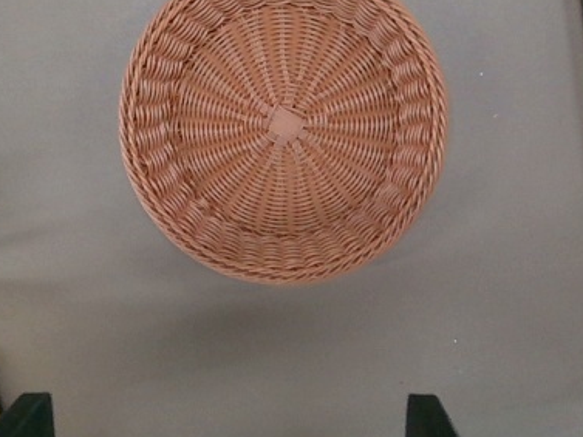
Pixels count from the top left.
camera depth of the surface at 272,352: 63.6 centimetres
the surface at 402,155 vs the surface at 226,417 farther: the surface at 226,417
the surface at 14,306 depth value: 62.3 centimetres
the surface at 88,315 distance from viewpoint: 62.6 centimetres
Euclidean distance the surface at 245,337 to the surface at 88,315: 16.6 centimetres
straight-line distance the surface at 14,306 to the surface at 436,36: 50.7 centimetres
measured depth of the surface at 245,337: 63.2 centimetres
